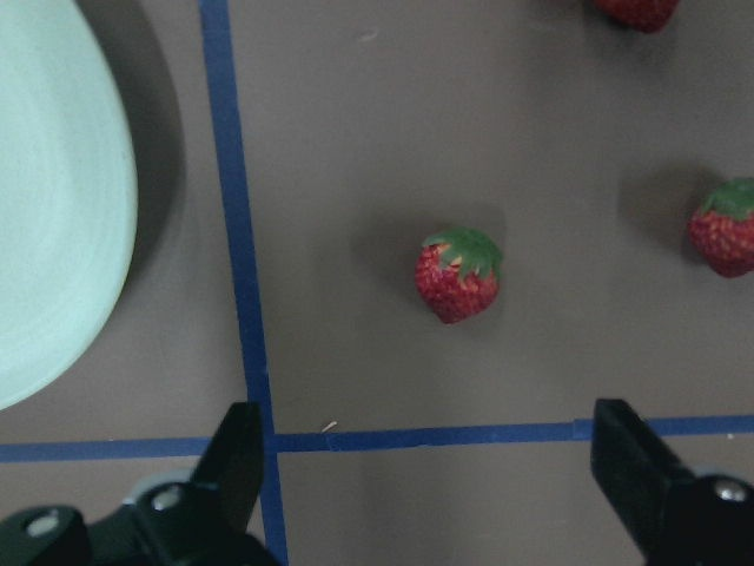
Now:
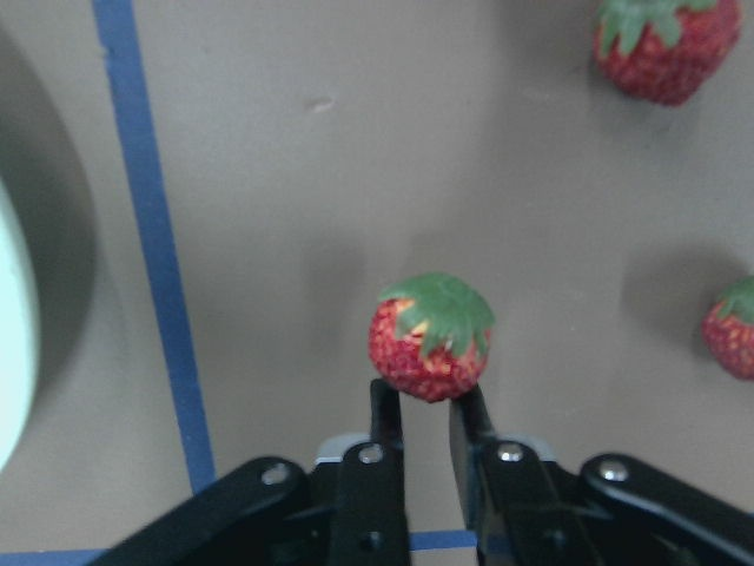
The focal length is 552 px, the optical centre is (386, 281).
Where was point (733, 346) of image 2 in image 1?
[713, 236]
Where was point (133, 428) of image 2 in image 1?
[201, 322]
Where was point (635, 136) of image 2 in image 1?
[624, 61]
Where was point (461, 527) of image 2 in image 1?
[480, 424]
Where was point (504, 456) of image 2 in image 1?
on the gripper
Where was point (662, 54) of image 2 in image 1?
out of view
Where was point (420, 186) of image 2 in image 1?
[446, 105]
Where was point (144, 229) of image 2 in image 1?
[220, 141]
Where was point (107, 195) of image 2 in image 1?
[193, 111]
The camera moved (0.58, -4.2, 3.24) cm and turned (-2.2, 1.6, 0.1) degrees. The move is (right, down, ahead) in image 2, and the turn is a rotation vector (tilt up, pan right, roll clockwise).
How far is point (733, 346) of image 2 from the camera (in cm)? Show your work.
Match in image 1: (713, 236)
Lens distortion: small
Without the rotation = (713, 236) rotated by (2.2, -1.6, -0.1) degrees = (694, 215)
Parallax in y = 215 − 346 = -131 px
Pixels from centre = 215 − 281 = -66 px
Depth = (focal length × move down − pixels from centre × move ahead) / parallax = (552 × (-4.2) − (-66) × 3.24) / (-131) = (-2318.4 − (-213.84)) / (-131) = -2104.56 / (-131) = 16.1 cm
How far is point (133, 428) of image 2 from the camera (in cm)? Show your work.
Match in image 1: (201, 322)
Lens distortion: small
Without the rotation = (201, 322) rotated by (2.2, -1.6, -0.1) degrees = (184, 301)
Parallax in y = 301 − 428 = -127 px
Pixels from centre = 301 − 281 = 20 px
Depth = (focal length × move down − pixels from centre × move ahead) / parallax = (552 × (-4.2) − 20 × 3.24) / (-127) = (-2318.4 − 64.8) / (-127) = -2383.2 / (-127) = 18.8 cm
